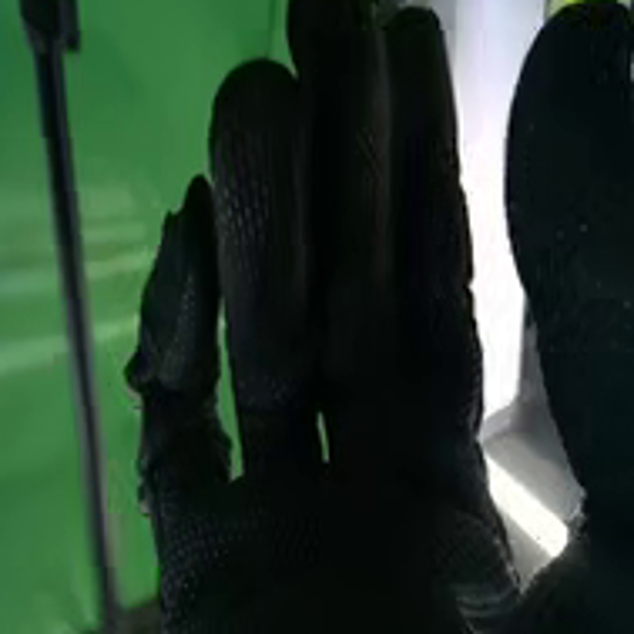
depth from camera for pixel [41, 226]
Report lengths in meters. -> 1.029 meters
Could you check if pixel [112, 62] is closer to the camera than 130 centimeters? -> yes
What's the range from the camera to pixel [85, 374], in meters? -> 0.342 meters
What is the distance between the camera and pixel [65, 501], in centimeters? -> 116.8 centimeters
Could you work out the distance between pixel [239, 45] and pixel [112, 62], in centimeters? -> 34.0 centimeters
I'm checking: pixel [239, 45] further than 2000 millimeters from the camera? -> no
